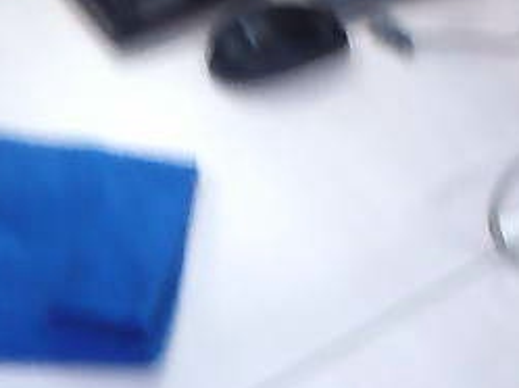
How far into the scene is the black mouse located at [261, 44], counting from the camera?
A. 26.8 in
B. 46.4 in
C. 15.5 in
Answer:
A.
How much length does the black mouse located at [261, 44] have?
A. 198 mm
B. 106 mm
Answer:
B.
